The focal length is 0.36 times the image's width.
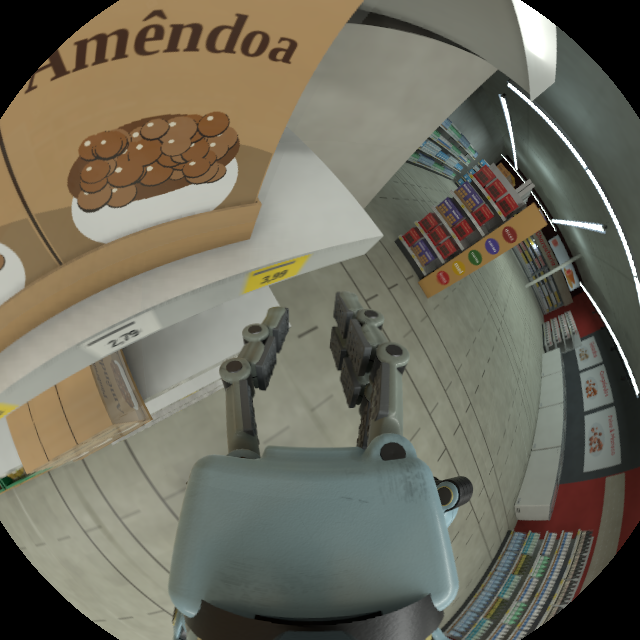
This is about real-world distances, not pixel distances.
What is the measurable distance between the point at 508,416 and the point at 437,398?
244.5 cm

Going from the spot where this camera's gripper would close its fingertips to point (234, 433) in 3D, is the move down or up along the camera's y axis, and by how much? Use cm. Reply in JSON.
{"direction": "down", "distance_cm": 3.7}

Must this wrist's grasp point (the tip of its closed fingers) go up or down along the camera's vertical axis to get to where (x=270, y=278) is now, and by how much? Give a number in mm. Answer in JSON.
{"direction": "up", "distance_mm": 38}

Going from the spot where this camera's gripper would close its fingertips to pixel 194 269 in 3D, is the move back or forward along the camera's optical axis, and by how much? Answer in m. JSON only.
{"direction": "back", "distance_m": 0.018}

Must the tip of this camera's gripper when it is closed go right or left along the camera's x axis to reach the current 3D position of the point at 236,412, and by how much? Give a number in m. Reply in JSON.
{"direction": "left", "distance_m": 0.025}

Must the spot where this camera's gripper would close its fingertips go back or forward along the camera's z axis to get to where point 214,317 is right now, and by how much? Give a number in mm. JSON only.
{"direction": "forward", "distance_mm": 267}

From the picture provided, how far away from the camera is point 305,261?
0.610 feet

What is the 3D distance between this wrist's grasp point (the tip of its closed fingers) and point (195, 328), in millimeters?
334

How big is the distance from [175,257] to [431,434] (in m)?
2.445

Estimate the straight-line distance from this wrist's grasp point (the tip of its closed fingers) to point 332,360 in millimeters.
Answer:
1596

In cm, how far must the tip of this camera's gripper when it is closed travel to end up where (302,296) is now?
167.0

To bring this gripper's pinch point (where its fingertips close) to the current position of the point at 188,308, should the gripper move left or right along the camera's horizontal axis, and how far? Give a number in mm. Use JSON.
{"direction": "left", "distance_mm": 84}

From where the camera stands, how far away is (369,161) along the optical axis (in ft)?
3.837

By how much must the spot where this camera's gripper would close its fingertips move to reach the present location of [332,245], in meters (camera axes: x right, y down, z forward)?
(0.017, -0.069, 0.044)

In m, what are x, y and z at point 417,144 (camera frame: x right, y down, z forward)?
(0.677, -1.219, 1.149)

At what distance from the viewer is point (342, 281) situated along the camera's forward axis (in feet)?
6.739

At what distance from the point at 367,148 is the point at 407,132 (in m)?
0.313

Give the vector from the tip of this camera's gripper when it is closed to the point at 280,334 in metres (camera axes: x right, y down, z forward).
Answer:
(-0.017, 0.004, -0.015)

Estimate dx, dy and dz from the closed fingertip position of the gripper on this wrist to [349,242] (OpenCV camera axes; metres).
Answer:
(0.033, -0.076, 0.056)

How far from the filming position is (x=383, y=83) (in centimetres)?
58.6
